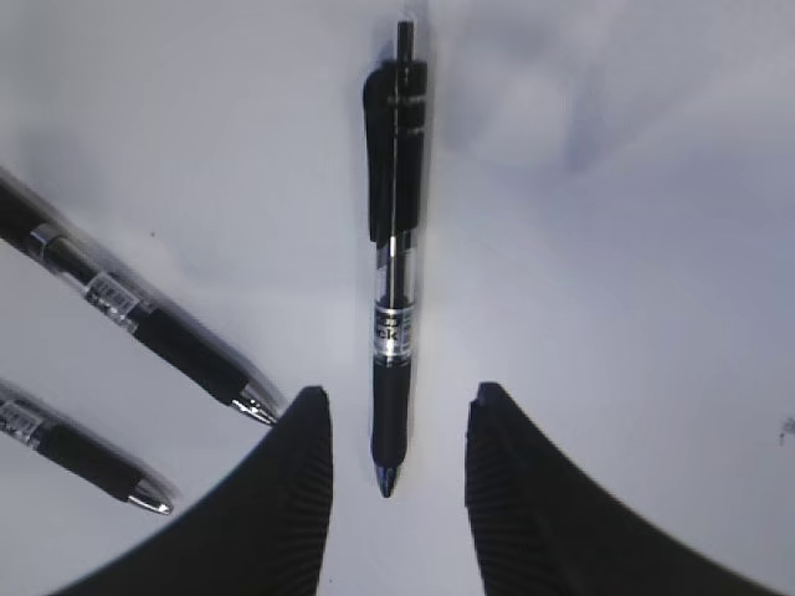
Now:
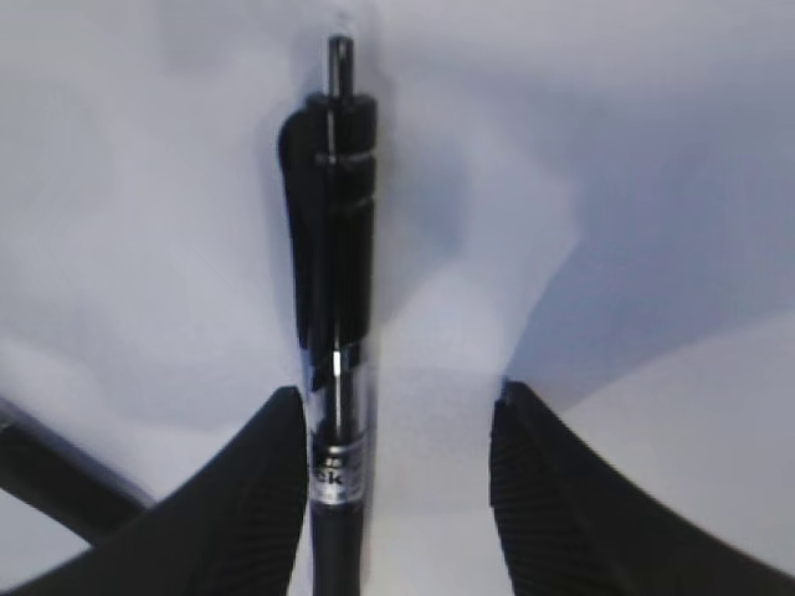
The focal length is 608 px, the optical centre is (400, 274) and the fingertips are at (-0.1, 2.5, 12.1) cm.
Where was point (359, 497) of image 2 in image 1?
[408, 353]
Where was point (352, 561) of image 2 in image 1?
[402, 409]
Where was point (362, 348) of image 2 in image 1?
[412, 235]
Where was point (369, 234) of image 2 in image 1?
[420, 154]
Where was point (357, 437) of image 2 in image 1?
[407, 305]
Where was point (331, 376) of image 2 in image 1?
[388, 258]
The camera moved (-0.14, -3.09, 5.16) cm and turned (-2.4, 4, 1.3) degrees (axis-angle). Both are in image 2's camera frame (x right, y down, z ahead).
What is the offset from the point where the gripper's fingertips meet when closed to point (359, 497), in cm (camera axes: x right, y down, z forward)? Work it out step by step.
Match in image 1: (408, 353)
Lens distortion: small
With the camera's turn undone = (408, 353) rotated by (2.4, -4, -1.3) degrees = (367, 328)
Disparity in y = 328 − 497 = -169 px
Pixels from centre = 328 − 274 = 54 px
Depth = (focal length × move down − pixels from centre × move ahead) / disparity = (608 × (-3.09) − 54 × 5.16) / (-169) = (-1878.72 − 278.64) / (-169) = -2157.36 / (-169) = 12.8 cm
Right of the camera = (x − centre x) × depth / focal length = (359 − 400) × 12.8 / 608 = -0.9 cm
Down from the camera = (y − centre y) × depth / focal length = (497 − 274) × 12.8 / 608 = 4.7 cm
From the fingertips = (right, down, depth) − fingertips = (-0.9, 4.7, 12.8) − (-0.1, 2.5, 12.1) = (-0.8, 2.2, 0.7) cm
Between the fingers? no
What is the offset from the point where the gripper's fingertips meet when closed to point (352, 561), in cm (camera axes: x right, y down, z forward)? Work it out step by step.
Match in image 1: (402, 409)
Lens distortion: small
With the camera's turn undone = (402, 409) rotated by (2.4, -4, -1.3) degrees = (362, 383)
Disparity in y = 383 − 561 = -178 px
Pixels from centre = 383 − 274 = 109 px
Depth = (focal length × move down − pixels from centre × move ahead) / disparity = (608 × (-3.09) − 109 × 5.16) / (-178) = (-1878.72 − 562.44) / (-178) = -2441.16 / (-178) = 13.7 cm
Right of the camera = (x − centre x) × depth / focal length = (352 − 400) × 13.7 / 608 = -1.1 cm
Down from the camera = (y − centre y) × depth / focal length = (561 − 274) × 13.7 / 608 = 6.5 cm
From the fingertips = (right, down, depth) − fingertips = (-1.1, 6.5, 13.7) − (-0.1, 2.5, 12.1) = (-1.0, 4.0, 1.6) cm
Between the fingers? no
